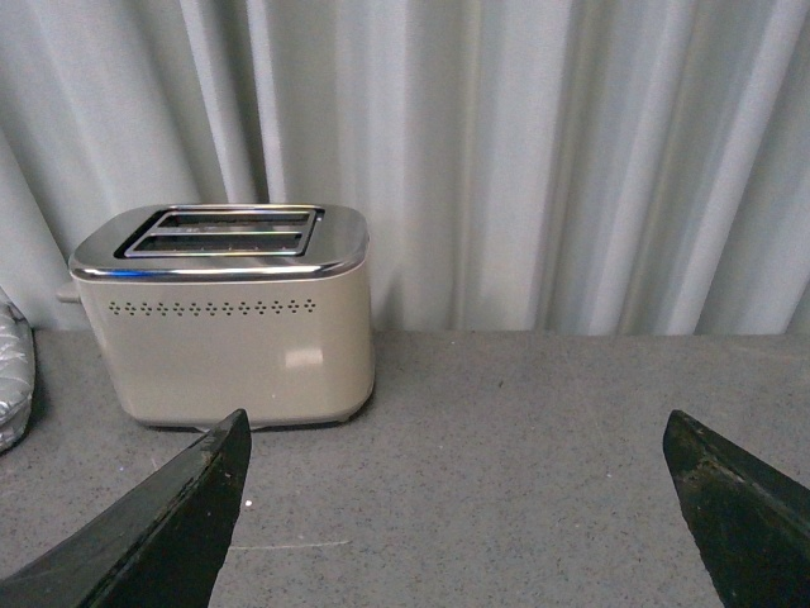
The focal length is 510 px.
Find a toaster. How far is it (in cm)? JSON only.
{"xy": [229, 318], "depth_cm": 41.8}
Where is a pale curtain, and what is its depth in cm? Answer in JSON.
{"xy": [570, 152], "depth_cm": 57.8}
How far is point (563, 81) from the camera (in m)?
0.50
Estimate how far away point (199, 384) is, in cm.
45.8
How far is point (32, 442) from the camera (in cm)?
48.8
